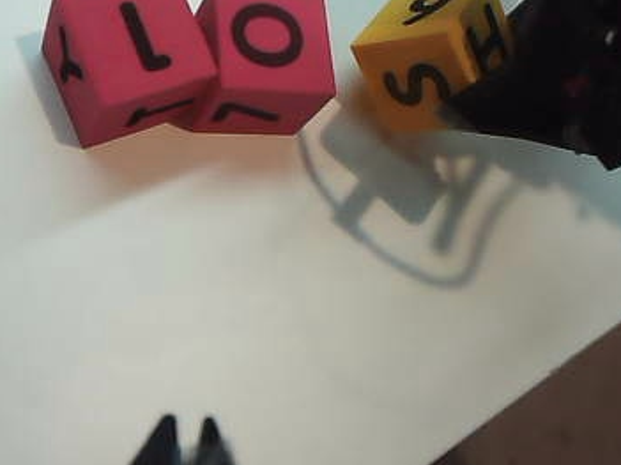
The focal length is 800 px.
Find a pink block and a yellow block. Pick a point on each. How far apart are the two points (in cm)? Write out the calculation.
Pink block: at (126, 50), depth ≈ 29.7 cm
Yellow block: at (436, 38), depth ≈ 32.6 cm
Offset in the image plane ≈ 12.1 cm
Depth offset = 32.6 - 29.7 = 2.9 cm
Distance = √(offset in the image plane² + depth offset²) = √(12.1² + 2.9²) = 12.4 cm
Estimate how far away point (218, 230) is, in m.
0.350
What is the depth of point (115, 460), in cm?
30.5
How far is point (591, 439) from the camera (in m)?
1.217
